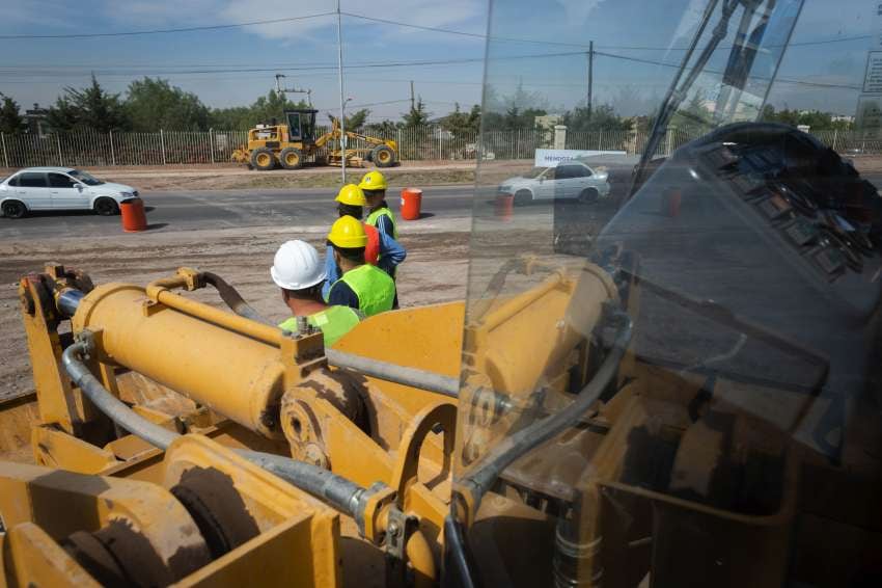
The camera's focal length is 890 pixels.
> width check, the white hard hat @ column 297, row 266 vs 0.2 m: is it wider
Yes.
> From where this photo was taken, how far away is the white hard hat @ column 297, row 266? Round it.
4.7 m.
